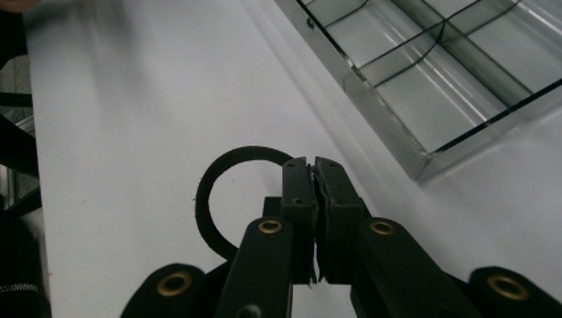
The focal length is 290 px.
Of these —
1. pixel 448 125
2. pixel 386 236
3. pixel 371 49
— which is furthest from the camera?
pixel 371 49

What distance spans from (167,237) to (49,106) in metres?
0.171

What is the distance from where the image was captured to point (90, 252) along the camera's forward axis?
17.9 centimetres

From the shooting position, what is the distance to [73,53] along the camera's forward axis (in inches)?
10.16

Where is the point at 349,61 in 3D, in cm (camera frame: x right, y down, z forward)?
(3.1, -4.4, 13.1)

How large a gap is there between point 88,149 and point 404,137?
0.215 metres

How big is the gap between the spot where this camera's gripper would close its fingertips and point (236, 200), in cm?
6.7

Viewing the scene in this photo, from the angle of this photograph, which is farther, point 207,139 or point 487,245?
point 207,139

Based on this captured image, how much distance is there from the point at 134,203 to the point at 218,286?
14.7 centimetres

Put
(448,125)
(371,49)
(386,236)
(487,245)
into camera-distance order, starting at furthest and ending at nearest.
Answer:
(371,49) > (448,125) > (487,245) > (386,236)

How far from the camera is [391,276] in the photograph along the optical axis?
5.2cm

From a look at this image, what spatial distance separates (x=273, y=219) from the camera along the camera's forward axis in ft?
0.236

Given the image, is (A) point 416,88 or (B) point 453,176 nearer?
(B) point 453,176

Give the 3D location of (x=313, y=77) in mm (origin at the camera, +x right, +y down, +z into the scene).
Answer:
(21, -53, 186)

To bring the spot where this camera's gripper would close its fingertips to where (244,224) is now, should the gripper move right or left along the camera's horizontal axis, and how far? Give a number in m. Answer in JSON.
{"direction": "left", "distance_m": 0.029}

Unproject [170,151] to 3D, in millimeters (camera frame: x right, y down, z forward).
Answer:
(-74, -5, 192)

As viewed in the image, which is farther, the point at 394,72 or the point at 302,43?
the point at 302,43

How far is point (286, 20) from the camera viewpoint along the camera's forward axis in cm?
21.0

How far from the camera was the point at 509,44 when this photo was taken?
0.161 metres

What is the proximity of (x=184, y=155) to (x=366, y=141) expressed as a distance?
0.114 meters

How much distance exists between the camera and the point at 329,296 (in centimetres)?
13.7

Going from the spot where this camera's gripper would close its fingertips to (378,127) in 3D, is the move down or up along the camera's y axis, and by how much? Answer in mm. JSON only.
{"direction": "up", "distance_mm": 22}

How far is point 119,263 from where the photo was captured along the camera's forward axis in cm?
17.1

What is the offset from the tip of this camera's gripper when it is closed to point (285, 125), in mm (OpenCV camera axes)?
(-6, -27, 65)

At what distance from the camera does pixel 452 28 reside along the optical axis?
14.7cm

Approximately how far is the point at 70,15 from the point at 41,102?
3.99 inches
